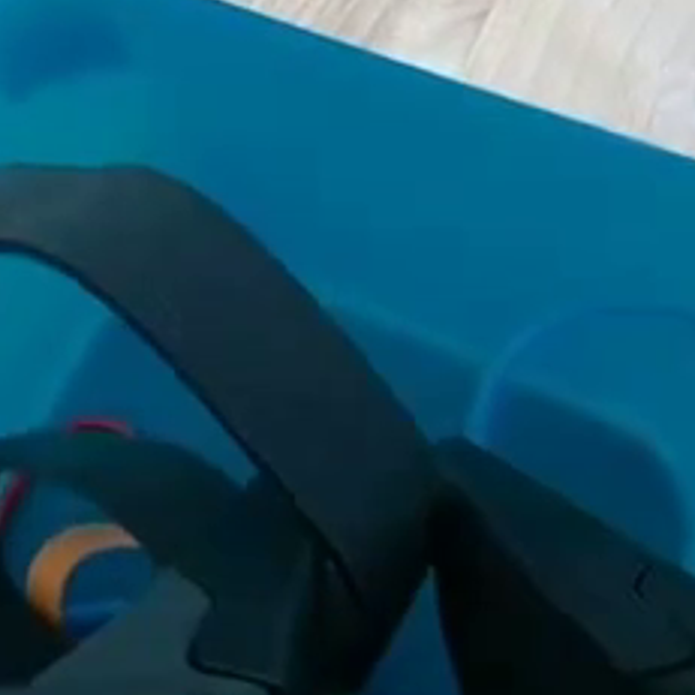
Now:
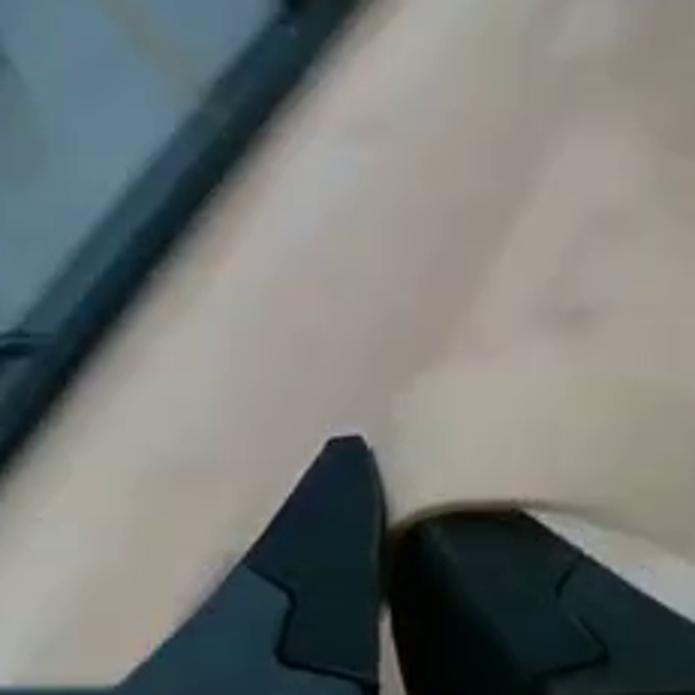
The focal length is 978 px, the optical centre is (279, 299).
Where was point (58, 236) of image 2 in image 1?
out of view
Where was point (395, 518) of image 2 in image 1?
on the gripper
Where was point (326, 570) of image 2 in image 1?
on the gripper
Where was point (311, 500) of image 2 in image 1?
on the gripper
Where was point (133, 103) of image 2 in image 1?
out of view
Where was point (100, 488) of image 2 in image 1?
out of view
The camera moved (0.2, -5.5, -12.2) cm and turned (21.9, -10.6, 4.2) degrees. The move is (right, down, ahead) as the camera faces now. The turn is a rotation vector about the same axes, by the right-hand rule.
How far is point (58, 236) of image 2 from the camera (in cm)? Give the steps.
Match in image 1: out of view, so can't triangulate
Estimated depth ≈ 209.0 cm
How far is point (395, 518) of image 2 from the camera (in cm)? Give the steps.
Match in image 1: it moves with the camera, so can't triangulate
Estimated depth ≈ 8.7 cm
